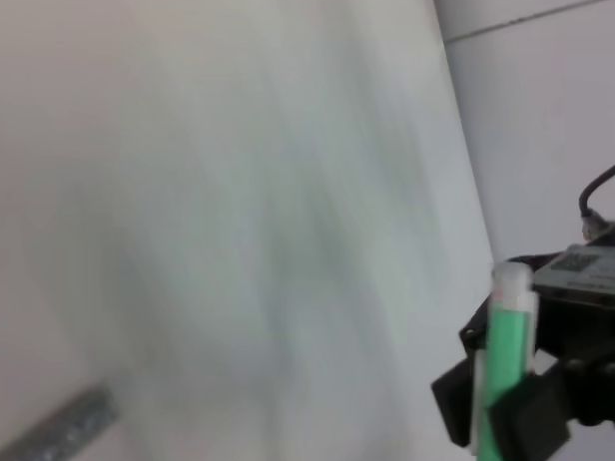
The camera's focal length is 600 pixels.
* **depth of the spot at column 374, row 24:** 19.4 inches
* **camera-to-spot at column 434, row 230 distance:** 22.4 inches
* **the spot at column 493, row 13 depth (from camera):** 25.3 inches
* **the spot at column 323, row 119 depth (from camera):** 15.7 inches
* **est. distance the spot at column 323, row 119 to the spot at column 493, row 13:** 13.6 inches
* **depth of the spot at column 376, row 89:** 19.0 inches
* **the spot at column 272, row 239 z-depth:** 13.0 inches
